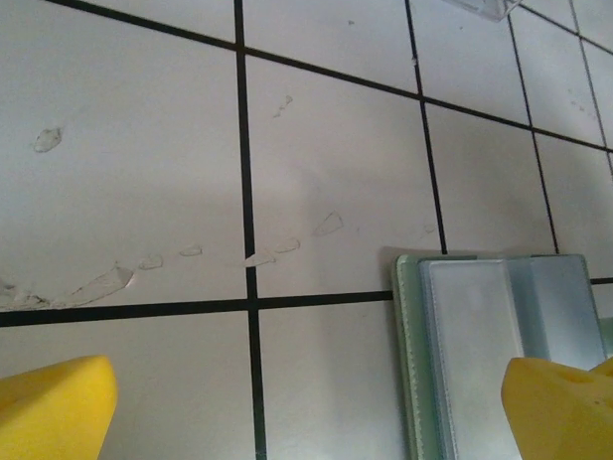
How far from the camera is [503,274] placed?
0.190 metres

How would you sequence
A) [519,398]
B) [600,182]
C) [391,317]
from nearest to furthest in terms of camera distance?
[519,398] → [391,317] → [600,182]

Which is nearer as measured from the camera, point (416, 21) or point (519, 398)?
point (519, 398)

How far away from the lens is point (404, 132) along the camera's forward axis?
193 mm

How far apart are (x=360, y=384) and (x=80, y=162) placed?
124 millimetres

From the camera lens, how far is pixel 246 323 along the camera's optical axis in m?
0.133

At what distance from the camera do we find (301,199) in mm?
155

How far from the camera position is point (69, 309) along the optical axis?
10.8 cm

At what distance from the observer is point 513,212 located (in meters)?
0.224

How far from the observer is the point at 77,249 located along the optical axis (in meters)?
0.112

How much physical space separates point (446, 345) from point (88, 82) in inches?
6.41

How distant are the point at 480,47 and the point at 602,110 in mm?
149

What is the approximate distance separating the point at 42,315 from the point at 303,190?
96 millimetres

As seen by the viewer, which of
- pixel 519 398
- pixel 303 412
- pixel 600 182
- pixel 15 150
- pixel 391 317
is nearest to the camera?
pixel 519 398

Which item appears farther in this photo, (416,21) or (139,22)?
(416,21)

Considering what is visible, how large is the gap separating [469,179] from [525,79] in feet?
0.358

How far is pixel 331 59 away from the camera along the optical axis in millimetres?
179

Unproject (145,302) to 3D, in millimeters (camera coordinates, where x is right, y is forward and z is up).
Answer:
(-49, 118, -22)

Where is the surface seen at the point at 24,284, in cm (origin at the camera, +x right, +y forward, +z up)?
(-7.6, 10.4, -1.5)

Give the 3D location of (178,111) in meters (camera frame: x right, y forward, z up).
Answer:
(-0.045, 0.137, 0.041)

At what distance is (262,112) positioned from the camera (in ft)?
0.506

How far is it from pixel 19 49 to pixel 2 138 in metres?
0.029

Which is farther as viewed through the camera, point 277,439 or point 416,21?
point 416,21
